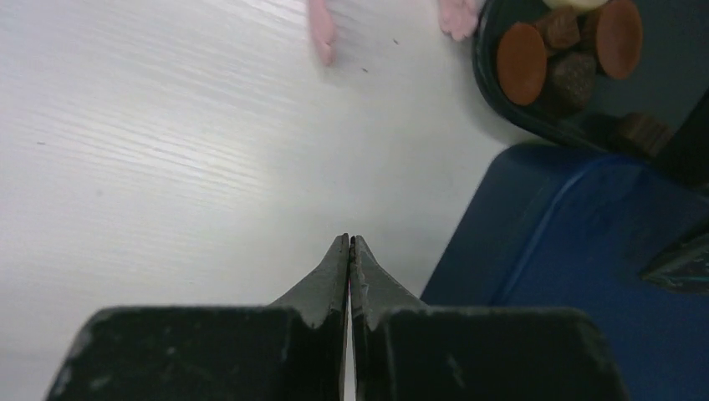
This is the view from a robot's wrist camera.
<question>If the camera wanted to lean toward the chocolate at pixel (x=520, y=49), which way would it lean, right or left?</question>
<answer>Right.</answer>
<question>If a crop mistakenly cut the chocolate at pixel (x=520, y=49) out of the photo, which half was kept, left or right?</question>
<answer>Left.</answer>
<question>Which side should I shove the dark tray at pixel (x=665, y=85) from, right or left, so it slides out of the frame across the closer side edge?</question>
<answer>Left.</answer>
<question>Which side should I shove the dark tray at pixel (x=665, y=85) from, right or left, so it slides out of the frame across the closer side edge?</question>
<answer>Left.</answer>
